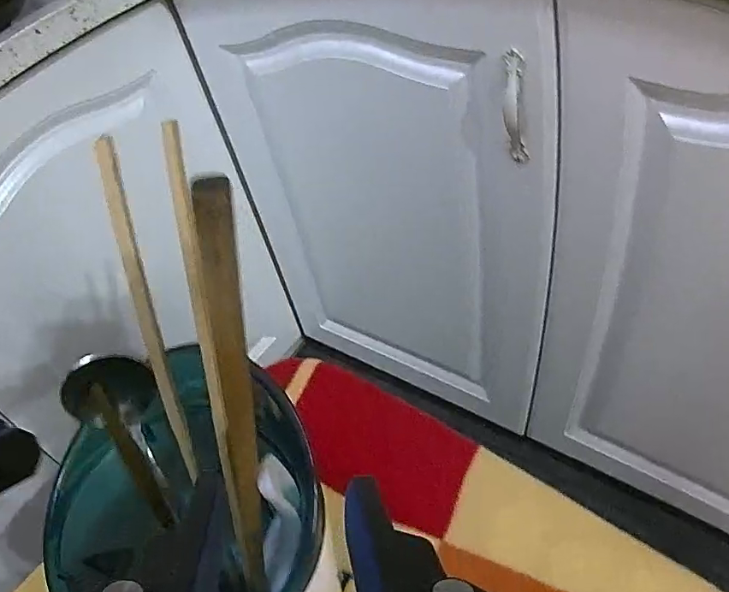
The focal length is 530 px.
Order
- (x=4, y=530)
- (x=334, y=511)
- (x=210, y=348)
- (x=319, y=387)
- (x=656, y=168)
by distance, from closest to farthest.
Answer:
(x=210, y=348)
(x=334, y=511)
(x=319, y=387)
(x=656, y=168)
(x=4, y=530)

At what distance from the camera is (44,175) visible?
493mm

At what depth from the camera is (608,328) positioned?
0.542 meters

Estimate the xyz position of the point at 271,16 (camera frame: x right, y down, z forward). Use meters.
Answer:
(-0.086, -0.302, 0.502)

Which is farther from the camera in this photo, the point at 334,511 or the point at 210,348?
the point at 334,511

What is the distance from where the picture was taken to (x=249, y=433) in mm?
134

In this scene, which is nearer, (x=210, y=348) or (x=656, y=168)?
(x=210, y=348)

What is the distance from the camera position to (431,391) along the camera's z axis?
33.25 inches

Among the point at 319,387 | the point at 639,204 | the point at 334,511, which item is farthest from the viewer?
the point at 639,204

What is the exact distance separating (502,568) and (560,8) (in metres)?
0.386

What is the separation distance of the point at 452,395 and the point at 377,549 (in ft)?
2.441

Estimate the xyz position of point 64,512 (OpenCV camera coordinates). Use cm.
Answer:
(-12.4, 9.0, 18.1)

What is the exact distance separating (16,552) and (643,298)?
85.9 cm

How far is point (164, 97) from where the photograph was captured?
0.598m

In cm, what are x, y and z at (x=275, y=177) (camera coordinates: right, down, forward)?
(-12.0, -16.6, 71.5)

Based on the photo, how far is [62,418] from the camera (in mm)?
595

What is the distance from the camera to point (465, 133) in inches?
19.23

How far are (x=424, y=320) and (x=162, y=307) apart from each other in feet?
1.216

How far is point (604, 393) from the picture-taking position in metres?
0.610

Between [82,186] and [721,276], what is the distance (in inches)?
26.52

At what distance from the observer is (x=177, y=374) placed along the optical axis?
198 millimetres

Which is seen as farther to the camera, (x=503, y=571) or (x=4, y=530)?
(x=4, y=530)

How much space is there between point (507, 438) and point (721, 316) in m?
0.445
